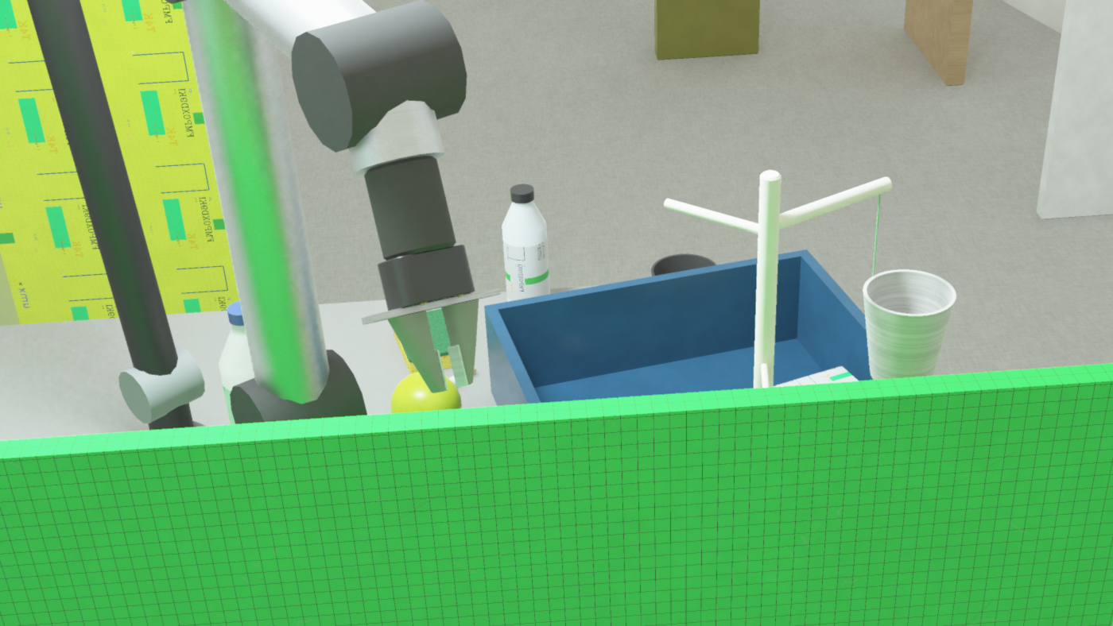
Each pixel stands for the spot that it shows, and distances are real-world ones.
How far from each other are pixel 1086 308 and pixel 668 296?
2044 mm

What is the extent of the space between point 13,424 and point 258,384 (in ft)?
1.625

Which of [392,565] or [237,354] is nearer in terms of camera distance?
[392,565]

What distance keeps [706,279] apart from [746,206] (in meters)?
2.274

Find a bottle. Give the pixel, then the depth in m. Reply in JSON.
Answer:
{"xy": [525, 246], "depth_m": 1.842}

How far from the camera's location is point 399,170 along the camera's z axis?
1.097 metres

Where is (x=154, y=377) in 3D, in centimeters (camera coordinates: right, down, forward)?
(-42.9, 6.9, 155.9)

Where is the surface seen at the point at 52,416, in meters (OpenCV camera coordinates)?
(-0.601, 0.124, 1.742)

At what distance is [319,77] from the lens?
43.07 inches

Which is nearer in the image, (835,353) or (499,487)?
(499,487)

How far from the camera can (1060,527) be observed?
101.6 centimetres

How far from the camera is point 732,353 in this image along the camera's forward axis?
5.862 ft

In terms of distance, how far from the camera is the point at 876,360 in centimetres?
132.8

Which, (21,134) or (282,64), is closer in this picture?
(21,134)

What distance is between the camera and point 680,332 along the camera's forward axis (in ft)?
5.770

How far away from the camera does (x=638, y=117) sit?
450.0 centimetres

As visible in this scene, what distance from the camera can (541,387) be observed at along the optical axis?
1743mm

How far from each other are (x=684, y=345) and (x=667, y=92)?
117.78 inches
